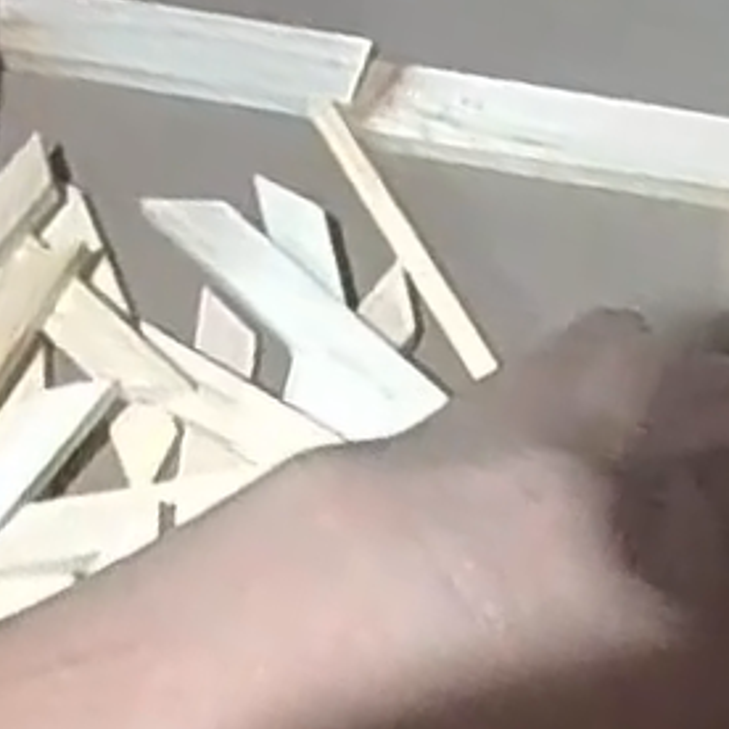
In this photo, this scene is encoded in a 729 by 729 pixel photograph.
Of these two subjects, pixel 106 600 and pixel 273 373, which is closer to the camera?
pixel 106 600

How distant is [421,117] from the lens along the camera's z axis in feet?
1.66

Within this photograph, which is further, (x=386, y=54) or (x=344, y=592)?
(x=386, y=54)

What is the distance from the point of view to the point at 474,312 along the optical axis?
0.47 m

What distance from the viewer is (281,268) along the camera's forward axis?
463mm

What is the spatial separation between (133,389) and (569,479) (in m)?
0.15

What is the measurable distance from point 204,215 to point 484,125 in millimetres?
93

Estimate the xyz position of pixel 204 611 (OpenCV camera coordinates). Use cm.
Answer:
(-2.7, 4.1, 29.4)

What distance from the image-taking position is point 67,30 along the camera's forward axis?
21.00 inches

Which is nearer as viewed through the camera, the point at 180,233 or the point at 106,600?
the point at 106,600

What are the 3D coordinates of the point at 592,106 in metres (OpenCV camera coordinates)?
(0.069, -0.078, 0.516)

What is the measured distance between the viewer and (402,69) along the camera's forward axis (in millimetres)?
514

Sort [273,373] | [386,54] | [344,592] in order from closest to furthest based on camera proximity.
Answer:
[344,592]
[273,373]
[386,54]

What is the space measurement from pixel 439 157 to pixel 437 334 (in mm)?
63

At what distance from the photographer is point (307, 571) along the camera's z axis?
0.29 metres

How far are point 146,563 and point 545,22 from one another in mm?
291

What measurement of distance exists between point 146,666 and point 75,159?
24.6 cm

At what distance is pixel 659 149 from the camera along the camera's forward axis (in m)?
0.51

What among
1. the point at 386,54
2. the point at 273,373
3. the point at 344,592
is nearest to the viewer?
the point at 344,592

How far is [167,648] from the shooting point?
29.0cm

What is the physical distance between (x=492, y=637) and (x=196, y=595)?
52 millimetres

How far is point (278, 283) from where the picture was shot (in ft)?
1.51

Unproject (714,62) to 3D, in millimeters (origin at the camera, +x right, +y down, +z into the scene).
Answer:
(109, -94, 528)
